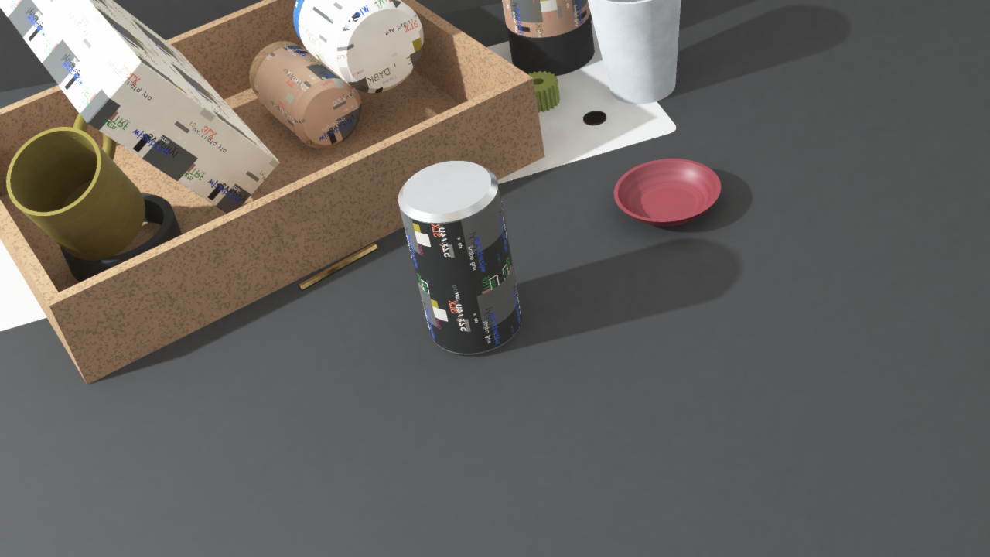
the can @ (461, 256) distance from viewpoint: 84.5 cm
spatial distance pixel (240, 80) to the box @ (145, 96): 30.6 cm
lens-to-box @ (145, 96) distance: 92.0 cm
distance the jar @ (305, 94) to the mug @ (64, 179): 20.4 cm
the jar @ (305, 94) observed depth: 108.9 cm
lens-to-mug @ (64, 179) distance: 102.0 cm
